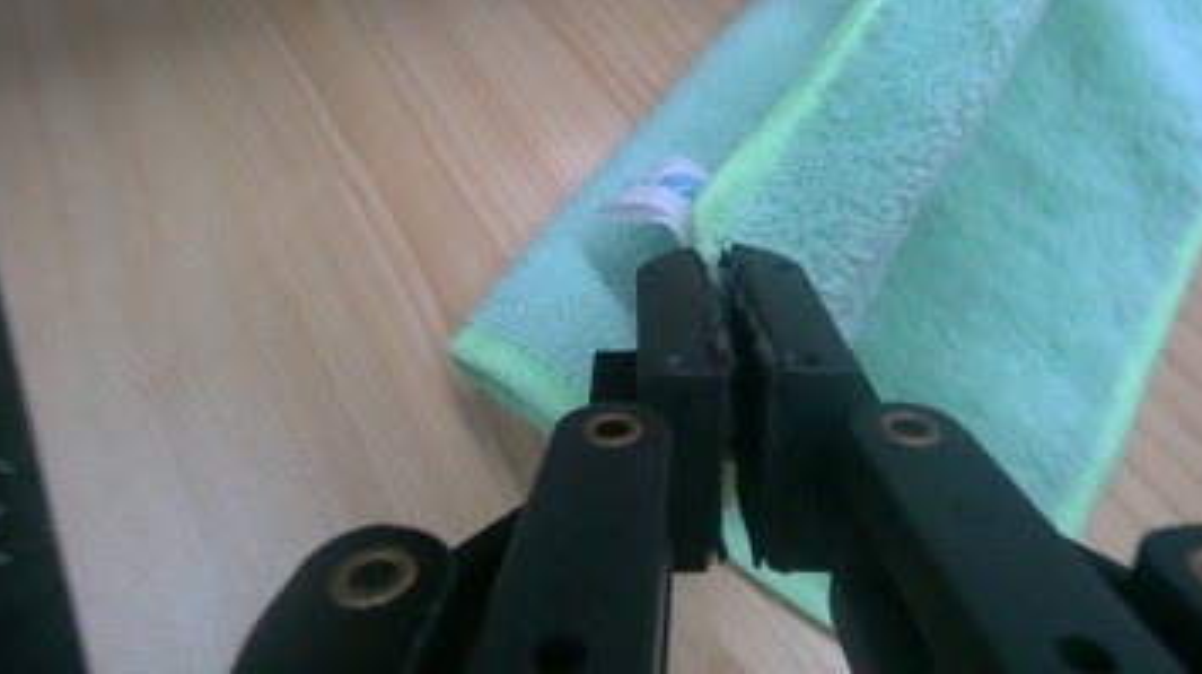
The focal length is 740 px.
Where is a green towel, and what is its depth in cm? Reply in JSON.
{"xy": [963, 113], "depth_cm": 16.7}
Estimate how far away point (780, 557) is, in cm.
7.8
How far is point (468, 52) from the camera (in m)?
0.214
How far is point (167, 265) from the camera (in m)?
0.181
